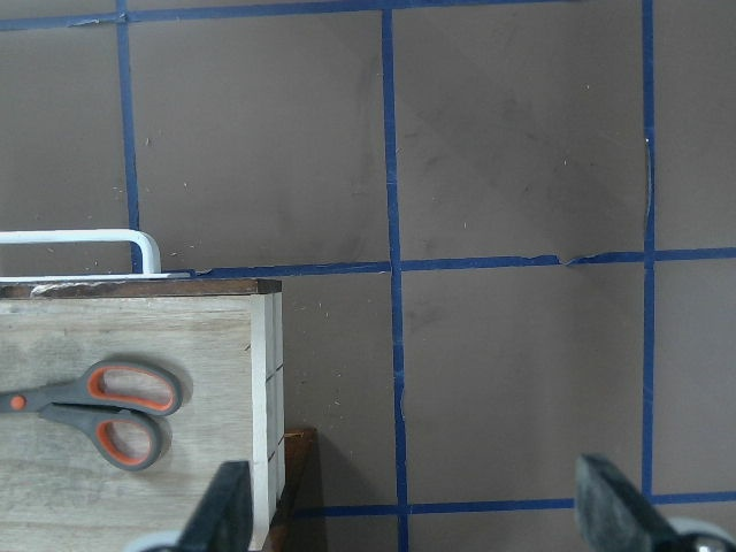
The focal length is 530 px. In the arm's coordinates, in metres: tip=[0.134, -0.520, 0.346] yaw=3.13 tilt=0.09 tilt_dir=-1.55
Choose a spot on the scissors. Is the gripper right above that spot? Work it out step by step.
Scissors: at (108, 414)
Going straight down, the gripper lands at: (388, 332)
Gap right in the image ≈ -0.203 m
Gap up in the image ≈ -0.039 m
Image right, in the arm's axes = (cos(yaw), sin(yaw)) = (cos(3.13), sin(3.13)) = (-1.000, 0.012)
Image up, in the arm's axes = (-sin(yaw), cos(yaw)) = (-0.012, -1.000)
Move = gap right · image right + gap up · image up = -0.203 · (-1.000, 0.012) + (-0.039) · (-0.012, -1.000) = (0.203, 0.037) m
New position = tip + move = (0.134, -0.520) + (0.203, 0.037) = (0.337, -0.483) m
Length of the move = √(0.203² + 0.037²) = 0.206 m
Lined up (within 0.02 m)? 0.206 ≥ 0.02, so no
